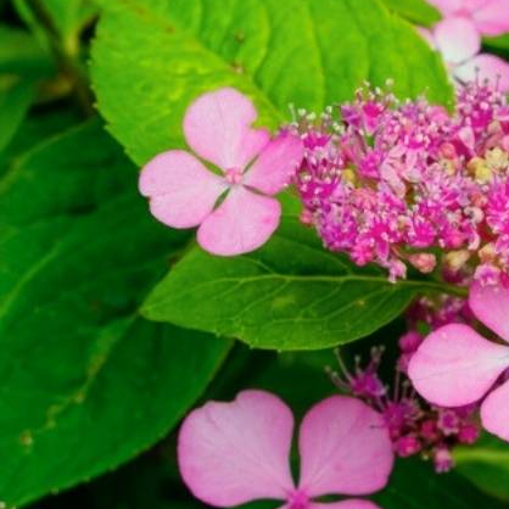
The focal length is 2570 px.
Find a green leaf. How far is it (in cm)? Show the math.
Pixel: (247, 44)
Opposite edges: (94, 56), (415, 32)
Span in pixels = √((415 − 94)² + (56 − 32)²) = 322 px
Real span ≈ 5.2 cm
Depth = focal length × real span / span in pixels = 2570 × 5.2 / 322 = 41.5 cm
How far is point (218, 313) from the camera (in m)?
0.370
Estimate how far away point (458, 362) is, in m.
0.358
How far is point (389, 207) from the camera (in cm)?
35.5
